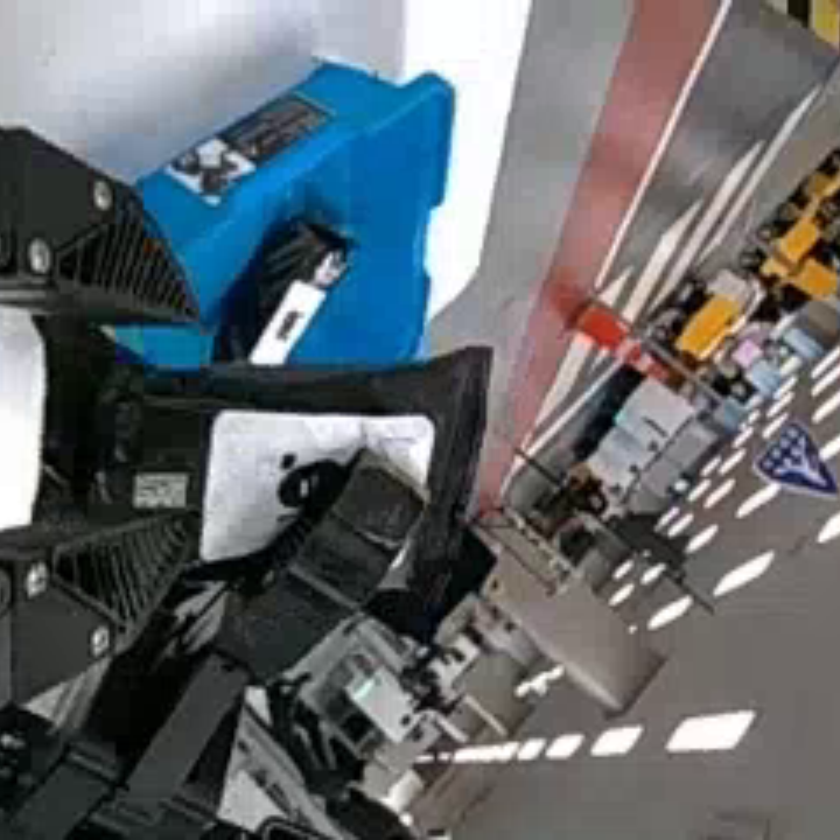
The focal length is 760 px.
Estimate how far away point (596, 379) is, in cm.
717.7
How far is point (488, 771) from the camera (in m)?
8.081
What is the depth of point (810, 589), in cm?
521.3
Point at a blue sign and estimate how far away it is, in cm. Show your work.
Pixel: (789, 463)
Edges: (772, 442), (837, 495)
Size in the image = √((837 − 772)² + (495 − 442)²) = 84 px
Actual size ≈ 45.1 cm
Distance from the camera = focal length × actual size ÷ size in the image = 760 × 45.1 ÷ 84 = 408.0 cm
